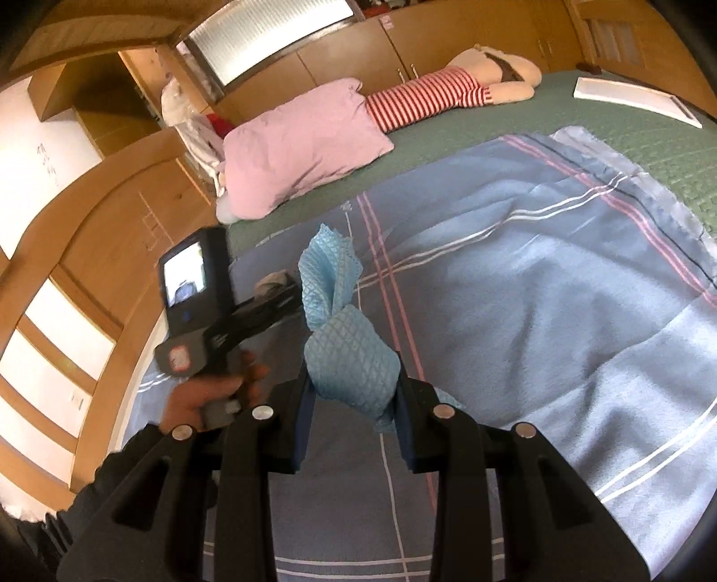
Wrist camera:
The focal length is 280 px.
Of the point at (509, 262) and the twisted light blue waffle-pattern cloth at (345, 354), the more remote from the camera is the point at (509, 262).
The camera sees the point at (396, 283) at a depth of 32cm.
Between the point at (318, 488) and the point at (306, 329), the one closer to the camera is the point at (318, 488).
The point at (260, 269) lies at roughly 51cm from the camera.
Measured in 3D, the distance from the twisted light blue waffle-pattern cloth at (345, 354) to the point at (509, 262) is 23cm.
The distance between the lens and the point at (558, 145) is 35cm.
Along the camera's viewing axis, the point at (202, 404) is 18cm out.
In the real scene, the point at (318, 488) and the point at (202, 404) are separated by 12cm, point to point.
